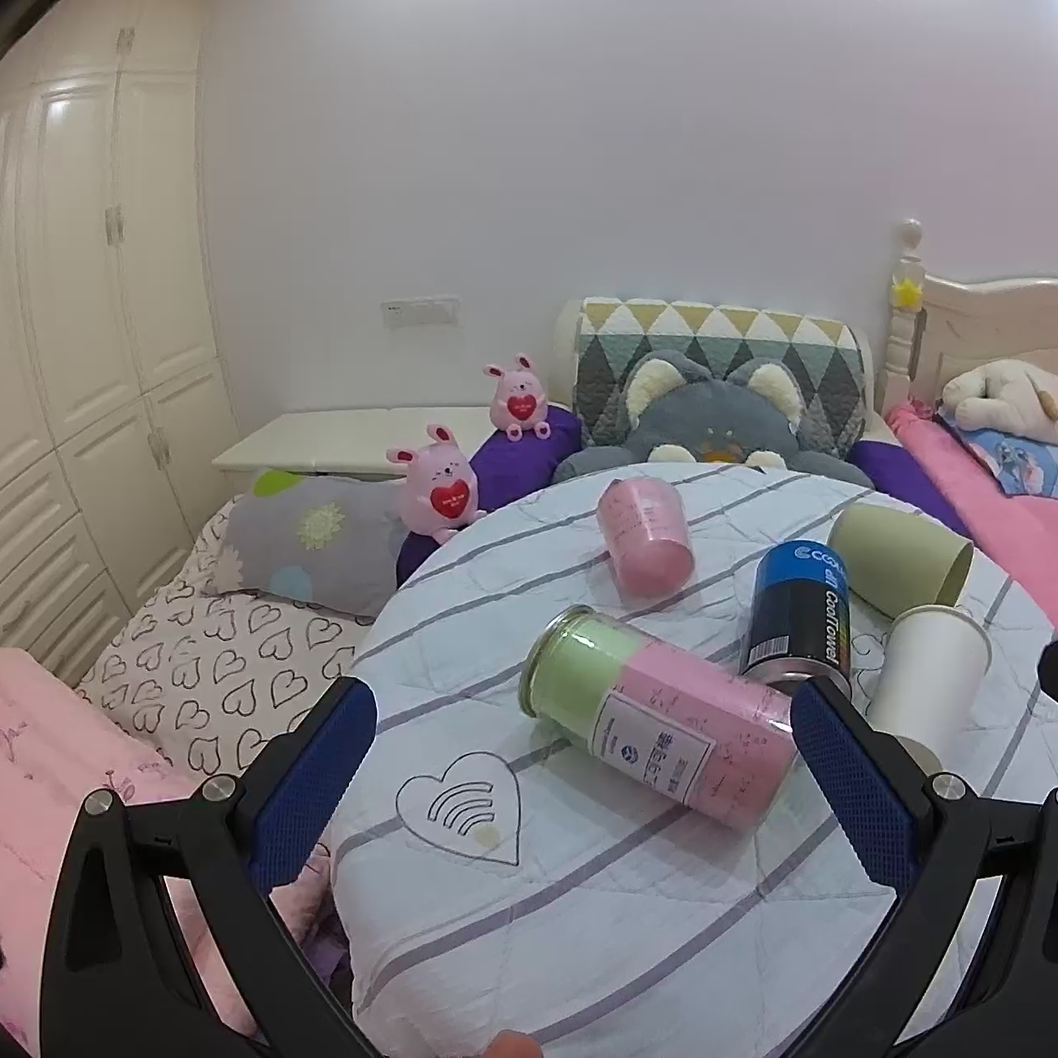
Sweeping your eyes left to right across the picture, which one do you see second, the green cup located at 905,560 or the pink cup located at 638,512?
the green cup
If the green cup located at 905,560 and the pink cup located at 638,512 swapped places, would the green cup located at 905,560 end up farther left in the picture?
yes
